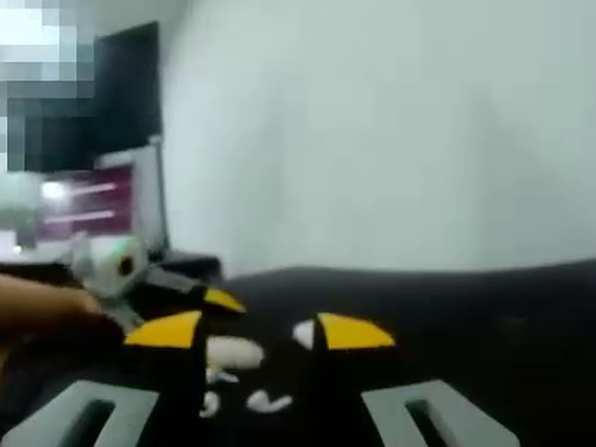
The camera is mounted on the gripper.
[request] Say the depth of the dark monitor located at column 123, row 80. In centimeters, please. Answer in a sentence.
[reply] Its depth is about 66 centimeters.
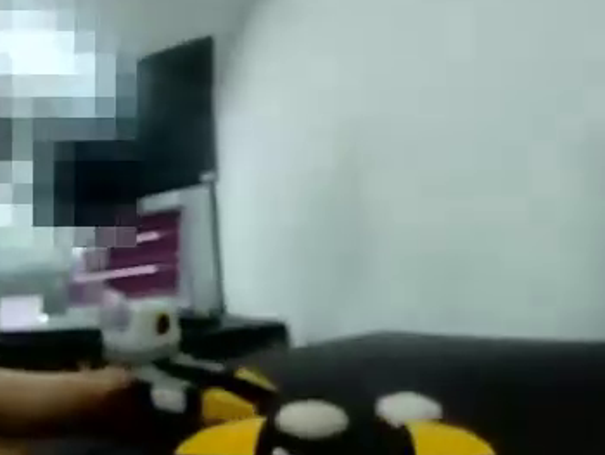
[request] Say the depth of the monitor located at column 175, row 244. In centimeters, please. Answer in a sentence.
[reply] Its depth is about 82 centimeters.
